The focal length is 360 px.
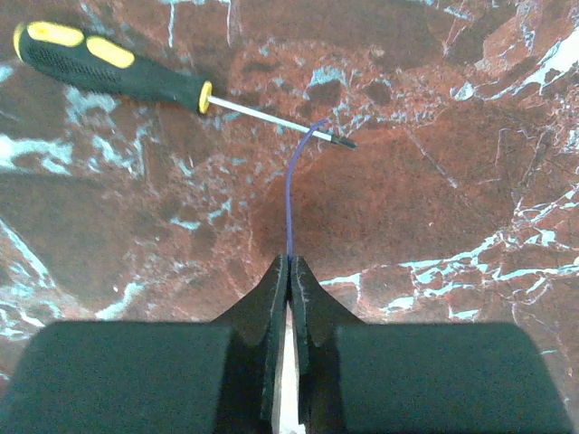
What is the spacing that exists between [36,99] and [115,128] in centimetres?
4.1

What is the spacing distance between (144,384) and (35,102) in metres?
0.20

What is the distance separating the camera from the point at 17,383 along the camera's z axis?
0.03 meters

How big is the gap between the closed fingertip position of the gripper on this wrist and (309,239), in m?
0.04

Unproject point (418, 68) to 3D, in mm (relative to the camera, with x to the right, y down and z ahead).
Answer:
(64, -75, 175)

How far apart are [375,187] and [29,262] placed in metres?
0.18

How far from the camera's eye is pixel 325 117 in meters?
0.18

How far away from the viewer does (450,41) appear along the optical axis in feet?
0.57

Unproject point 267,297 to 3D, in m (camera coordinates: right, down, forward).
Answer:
(-0.006, 0.022, 0.097)

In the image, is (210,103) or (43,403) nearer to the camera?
(43,403)

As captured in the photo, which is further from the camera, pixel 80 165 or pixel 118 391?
pixel 80 165

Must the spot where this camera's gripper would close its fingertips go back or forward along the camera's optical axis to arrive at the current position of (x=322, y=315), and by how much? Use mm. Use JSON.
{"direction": "back", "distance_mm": 65}

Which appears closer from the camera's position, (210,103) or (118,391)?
(118,391)

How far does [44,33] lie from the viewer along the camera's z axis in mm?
149

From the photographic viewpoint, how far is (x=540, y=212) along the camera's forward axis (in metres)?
0.18

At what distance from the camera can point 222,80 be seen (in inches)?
6.89

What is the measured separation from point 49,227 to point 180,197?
7.0cm

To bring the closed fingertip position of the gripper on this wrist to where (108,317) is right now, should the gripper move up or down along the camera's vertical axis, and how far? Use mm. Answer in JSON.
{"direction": "down", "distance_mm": 35}

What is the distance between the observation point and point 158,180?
0.18 metres

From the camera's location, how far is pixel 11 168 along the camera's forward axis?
0.18 meters

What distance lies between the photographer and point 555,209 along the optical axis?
182mm

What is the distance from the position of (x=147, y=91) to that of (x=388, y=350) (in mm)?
163

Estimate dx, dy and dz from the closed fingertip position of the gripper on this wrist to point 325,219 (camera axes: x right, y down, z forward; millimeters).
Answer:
(24, -17, 32)

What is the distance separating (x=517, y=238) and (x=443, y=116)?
0.246 ft

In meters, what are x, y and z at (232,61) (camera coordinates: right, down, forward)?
(-0.028, -0.078, 0.174)
